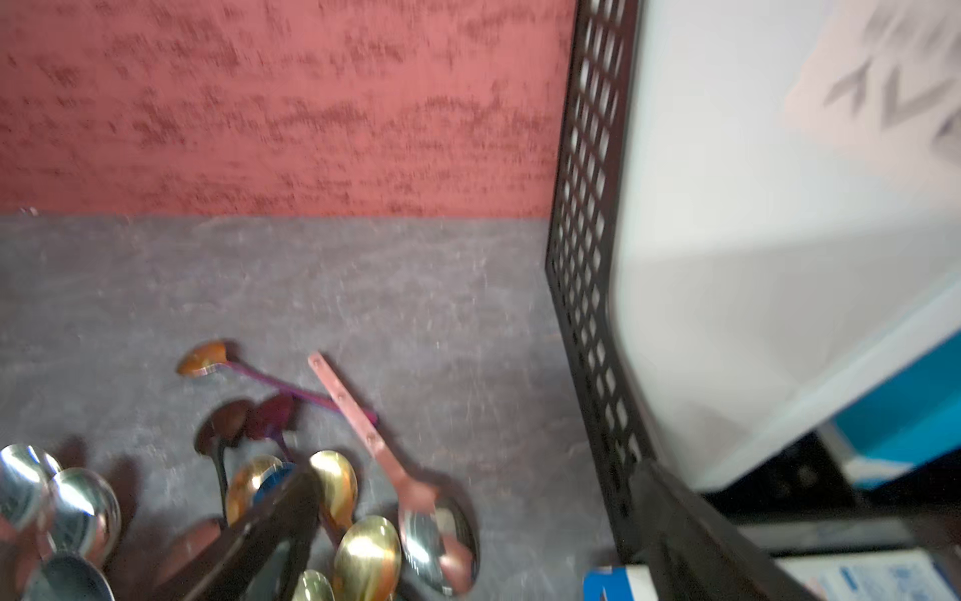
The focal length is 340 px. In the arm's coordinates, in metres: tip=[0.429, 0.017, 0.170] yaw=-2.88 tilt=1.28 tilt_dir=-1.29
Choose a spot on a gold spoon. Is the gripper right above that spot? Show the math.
Gold spoon: at (368, 552)
Where the gripper would land: (490, 590)
Gap right in the image: about -0.072 m
Gap up in the image: about 0.014 m
Image right, in the arm's axes = (cos(yaw), sin(yaw)) = (cos(-2.88), sin(-2.88)) = (-0.966, -0.259)
Image up, in the arm's axes = (-sin(yaw), cos(yaw)) = (0.259, -0.966)
Move = gap right * image right + gap up * image up = -0.072 * (-0.966, -0.259) + 0.014 * (0.259, -0.966) = (0.073, 0.005) m
Target = tip + move = (0.429, 0.017) + (0.073, 0.005) = (0.502, 0.022) m
Length of the move = sqrt(0.073^2 + 0.005^2) = 0.073 m
Lined up (within 0.02 m)? 0.073 >= 0.02, so no
